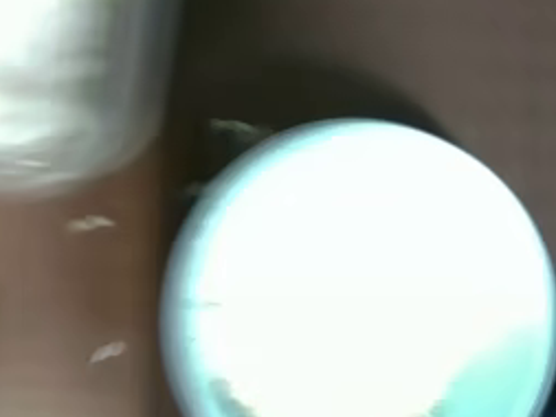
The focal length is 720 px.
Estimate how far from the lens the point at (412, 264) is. That's 0.252 metres.
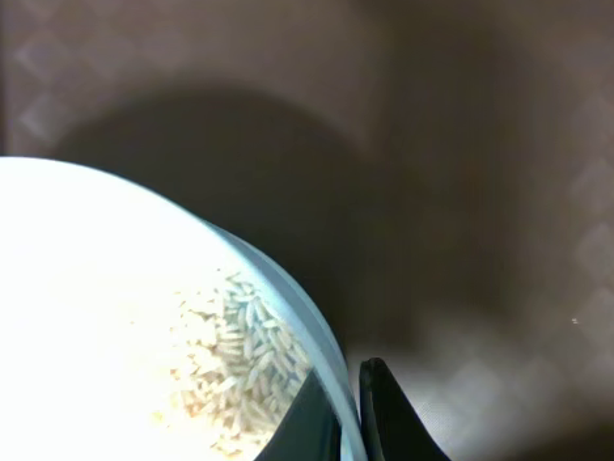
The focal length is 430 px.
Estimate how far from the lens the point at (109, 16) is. That's 0.123 metres.
